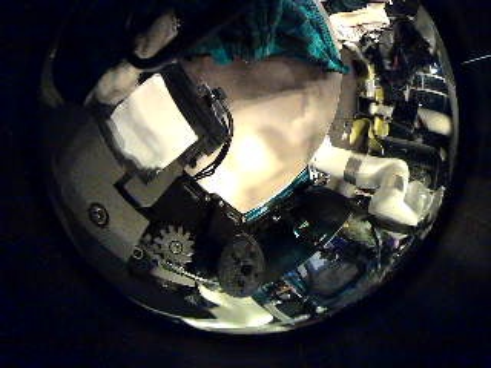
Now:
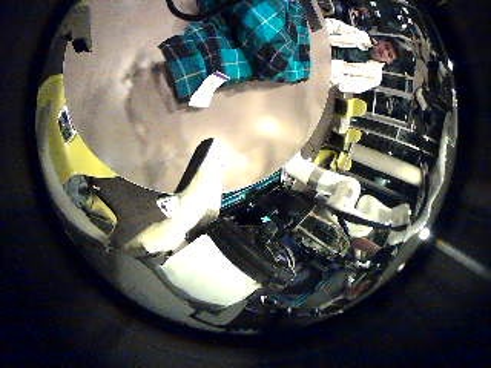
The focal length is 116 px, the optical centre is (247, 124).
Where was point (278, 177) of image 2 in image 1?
[306, 175]
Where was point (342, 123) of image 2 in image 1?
[368, 85]
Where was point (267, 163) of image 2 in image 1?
[277, 173]
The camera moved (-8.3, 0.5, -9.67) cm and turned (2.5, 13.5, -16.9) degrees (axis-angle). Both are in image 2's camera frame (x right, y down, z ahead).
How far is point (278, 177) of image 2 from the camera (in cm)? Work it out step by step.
In image 1: (306, 175)
Lens distortion: too large to triangulate
Depth ≈ 48.6 cm
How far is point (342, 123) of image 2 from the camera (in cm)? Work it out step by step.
In image 1: (368, 85)
Lens distortion: too large to triangulate
Depth ≈ 306.0 cm
